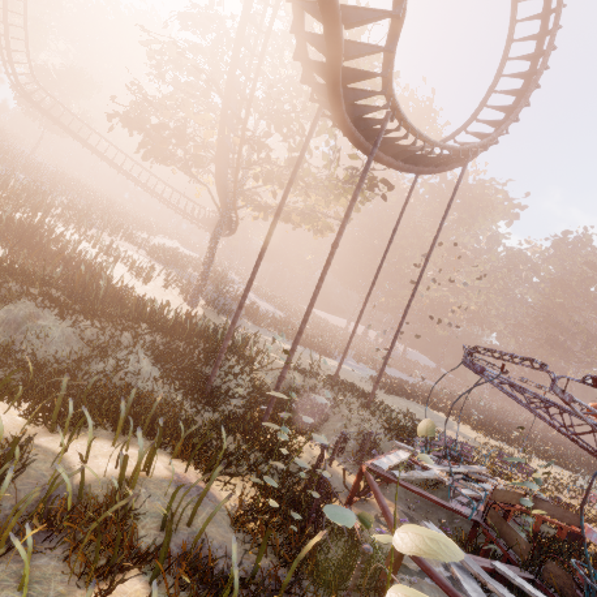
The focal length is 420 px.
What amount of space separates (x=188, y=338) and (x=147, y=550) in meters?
9.81

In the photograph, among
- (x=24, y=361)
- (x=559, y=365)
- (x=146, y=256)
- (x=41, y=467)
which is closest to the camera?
(x=41, y=467)

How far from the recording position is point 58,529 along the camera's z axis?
514 centimetres

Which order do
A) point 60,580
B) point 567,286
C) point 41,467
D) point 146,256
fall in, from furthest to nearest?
1. point 567,286
2. point 146,256
3. point 41,467
4. point 60,580

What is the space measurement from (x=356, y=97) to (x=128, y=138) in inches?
3139

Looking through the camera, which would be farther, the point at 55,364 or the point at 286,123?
the point at 286,123

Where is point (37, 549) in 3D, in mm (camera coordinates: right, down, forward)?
(-3067, 2948, 4726)

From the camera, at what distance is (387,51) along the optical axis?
8885 mm

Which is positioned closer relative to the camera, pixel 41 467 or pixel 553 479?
pixel 41 467

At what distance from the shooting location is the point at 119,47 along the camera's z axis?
242 feet

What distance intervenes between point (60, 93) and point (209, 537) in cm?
5520

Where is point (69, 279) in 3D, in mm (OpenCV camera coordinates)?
(-9279, -740, 16652)

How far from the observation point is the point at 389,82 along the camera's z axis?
10.4 metres

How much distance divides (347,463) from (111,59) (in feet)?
255

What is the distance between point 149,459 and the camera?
274 inches

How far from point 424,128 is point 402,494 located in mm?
67037

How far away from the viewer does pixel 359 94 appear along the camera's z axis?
1059 cm

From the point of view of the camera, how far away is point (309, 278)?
245ft

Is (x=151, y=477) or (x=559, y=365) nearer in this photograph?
(x=151, y=477)

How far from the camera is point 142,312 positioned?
47.7ft

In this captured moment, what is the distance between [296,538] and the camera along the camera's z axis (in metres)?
6.98

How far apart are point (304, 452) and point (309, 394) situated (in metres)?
5.78

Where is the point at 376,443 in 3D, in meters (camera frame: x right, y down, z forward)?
(2.67, 5.05, 14.38)
